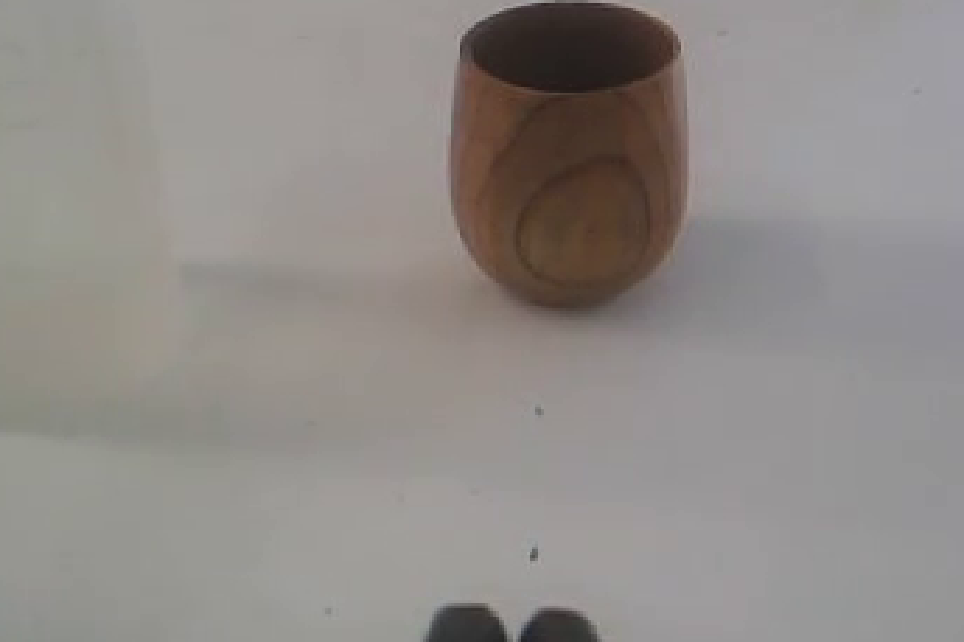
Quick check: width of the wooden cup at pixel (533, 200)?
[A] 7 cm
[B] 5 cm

A

